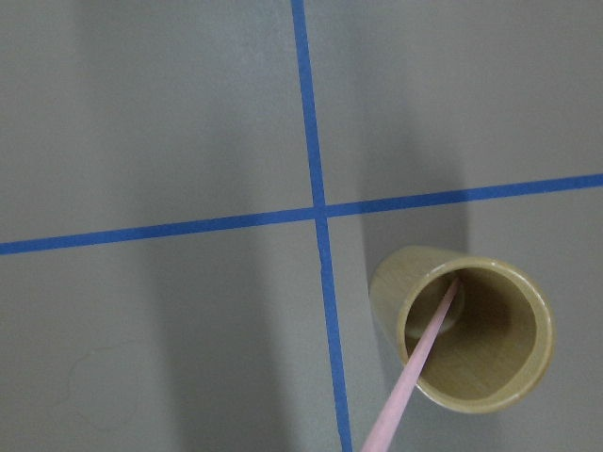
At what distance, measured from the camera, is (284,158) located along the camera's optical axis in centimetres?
35.4

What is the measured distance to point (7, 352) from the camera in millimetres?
365

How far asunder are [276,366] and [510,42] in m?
0.320

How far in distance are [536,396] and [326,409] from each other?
0.549 ft

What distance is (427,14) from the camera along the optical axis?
0.348m

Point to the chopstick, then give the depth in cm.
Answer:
[415, 362], 21.8 cm

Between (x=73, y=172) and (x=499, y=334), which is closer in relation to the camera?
(x=499, y=334)

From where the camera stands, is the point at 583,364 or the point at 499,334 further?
the point at 583,364

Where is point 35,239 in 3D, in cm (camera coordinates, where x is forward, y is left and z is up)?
(36.3, 22.3, -1.3)

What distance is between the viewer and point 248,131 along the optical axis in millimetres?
355

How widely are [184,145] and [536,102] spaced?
0.284 metres

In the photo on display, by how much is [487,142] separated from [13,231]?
0.396 metres

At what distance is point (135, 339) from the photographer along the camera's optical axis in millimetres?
360

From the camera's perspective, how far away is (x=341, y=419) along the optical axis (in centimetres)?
35.2

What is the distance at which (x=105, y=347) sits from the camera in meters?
0.361

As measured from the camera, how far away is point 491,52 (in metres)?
0.346

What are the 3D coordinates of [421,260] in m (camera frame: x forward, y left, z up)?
(0.261, -0.071, -0.021)
